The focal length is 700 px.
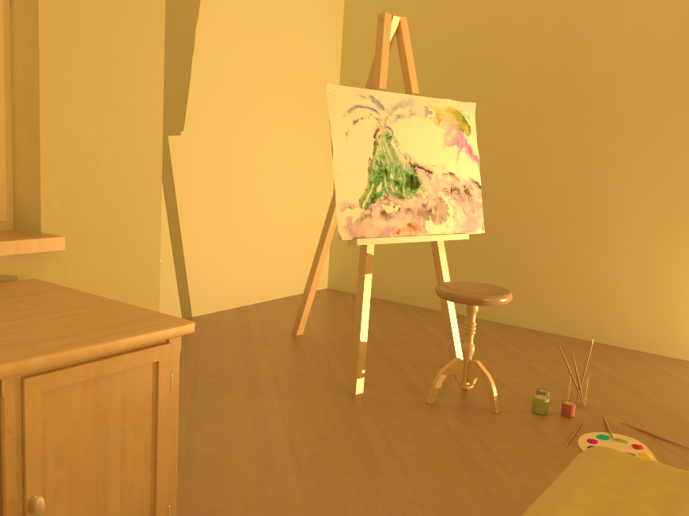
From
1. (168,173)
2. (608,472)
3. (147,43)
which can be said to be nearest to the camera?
(608,472)

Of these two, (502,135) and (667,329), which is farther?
(502,135)

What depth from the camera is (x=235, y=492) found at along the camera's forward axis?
2.32 metres

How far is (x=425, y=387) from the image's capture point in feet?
11.5

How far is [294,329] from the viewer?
4311mm

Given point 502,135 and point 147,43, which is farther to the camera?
point 502,135

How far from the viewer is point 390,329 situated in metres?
4.61

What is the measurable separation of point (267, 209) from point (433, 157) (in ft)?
5.71

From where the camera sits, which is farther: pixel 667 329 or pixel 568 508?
pixel 667 329

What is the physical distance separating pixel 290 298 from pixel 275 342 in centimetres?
124

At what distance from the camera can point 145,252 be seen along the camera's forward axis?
242 centimetres

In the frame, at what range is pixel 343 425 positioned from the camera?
2.95m

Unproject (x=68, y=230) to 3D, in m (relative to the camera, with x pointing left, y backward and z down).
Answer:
(0.85, -2.15, -0.09)

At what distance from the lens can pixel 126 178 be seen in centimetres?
231

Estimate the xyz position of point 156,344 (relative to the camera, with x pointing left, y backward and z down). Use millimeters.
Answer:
(437, -1618, 200)

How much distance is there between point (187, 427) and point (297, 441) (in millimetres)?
451

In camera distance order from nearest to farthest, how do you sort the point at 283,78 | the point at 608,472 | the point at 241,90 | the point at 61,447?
1. the point at 61,447
2. the point at 608,472
3. the point at 241,90
4. the point at 283,78

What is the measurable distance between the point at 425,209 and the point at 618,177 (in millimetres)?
1581

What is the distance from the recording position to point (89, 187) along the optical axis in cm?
220

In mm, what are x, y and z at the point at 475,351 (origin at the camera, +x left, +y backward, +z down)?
(-786, -4211, 560)

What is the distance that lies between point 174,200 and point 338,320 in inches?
52.9

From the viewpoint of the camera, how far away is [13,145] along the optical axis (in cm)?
212

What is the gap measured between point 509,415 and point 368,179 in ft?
4.17
